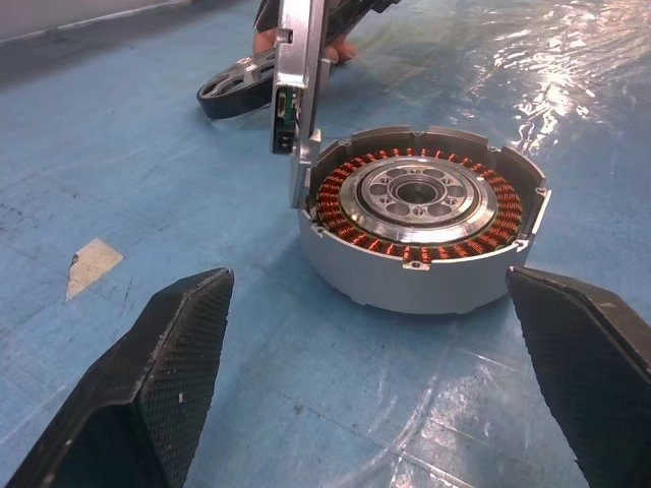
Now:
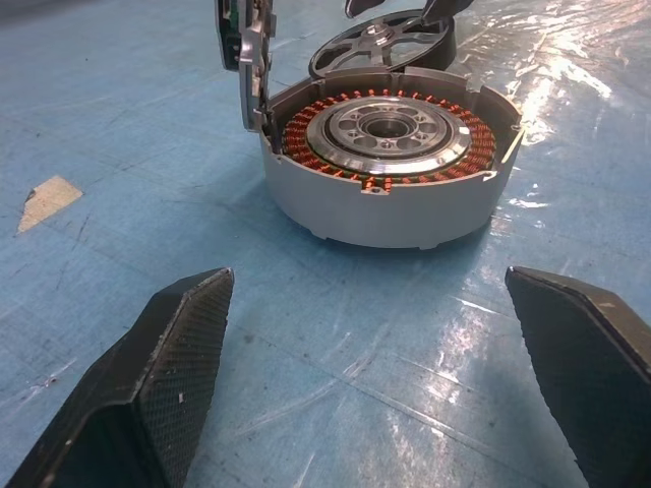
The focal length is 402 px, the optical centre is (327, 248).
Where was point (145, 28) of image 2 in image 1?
[165, 77]
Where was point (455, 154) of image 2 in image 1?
[484, 219]
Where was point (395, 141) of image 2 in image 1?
[426, 208]
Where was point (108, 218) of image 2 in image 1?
[150, 282]
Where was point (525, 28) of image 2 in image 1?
[532, 67]
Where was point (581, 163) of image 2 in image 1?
[601, 212]
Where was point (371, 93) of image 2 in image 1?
[396, 152]
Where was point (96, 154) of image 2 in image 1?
[131, 213]
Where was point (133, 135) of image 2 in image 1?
[165, 193]
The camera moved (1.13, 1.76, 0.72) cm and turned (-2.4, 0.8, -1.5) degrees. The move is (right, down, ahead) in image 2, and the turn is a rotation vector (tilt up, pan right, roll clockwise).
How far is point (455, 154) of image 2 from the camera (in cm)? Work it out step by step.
In image 1: (484, 219)
Lens distortion: small
Corrected for the turn = (484, 219) rotated by (2.4, -0.8, 1.5) degrees = (479, 206)
Disparity in y = 206 - 154 = 52 px
Pixels from centre = 206 - 248 = -42 px
Depth = (focal length * move down - pixels from centre * move ahead) / disparity = (402 * 1.76 - (-42) * 0.72) / 52 = (707.52 - (-30.24)) / 52 = 737.76 / 52 = 14.2 cm
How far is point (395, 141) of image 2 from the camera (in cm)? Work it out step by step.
In image 1: (426, 208)
Lens distortion: small
Corrected for the turn = (426, 208) rotated by (2.4, -0.8, 1.5) degrees = (422, 194)
Disparity in y = 194 - 141 = 53 px
Pixels from centre = 194 - 248 = -54 px
Depth = (focal length * move down - pixels from centre * move ahead) / disparity = (402 * 1.76 - (-54) * 0.72) / 53 = (707.52 - (-38.88)) / 53 = 746.4 / 53 = 14.1 cm
